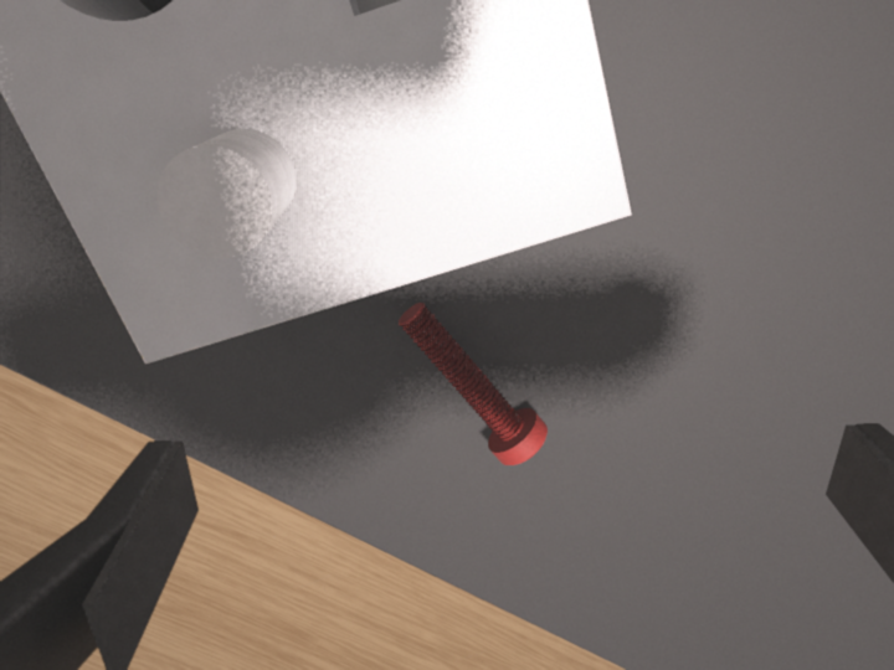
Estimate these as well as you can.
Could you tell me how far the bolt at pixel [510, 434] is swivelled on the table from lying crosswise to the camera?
52°
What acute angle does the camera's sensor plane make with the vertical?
67°
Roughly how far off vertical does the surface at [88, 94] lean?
90°
